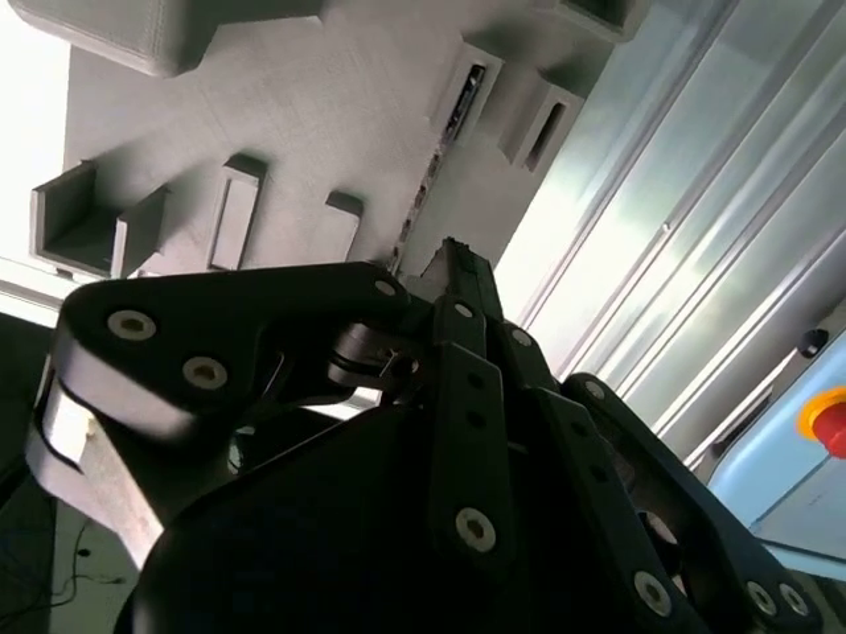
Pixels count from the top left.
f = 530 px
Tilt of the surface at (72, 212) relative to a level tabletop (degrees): 87
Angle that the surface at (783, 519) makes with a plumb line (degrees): 87
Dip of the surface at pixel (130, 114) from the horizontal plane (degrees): 0
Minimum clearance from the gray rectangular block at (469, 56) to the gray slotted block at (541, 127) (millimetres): 19
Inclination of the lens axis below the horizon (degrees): 58
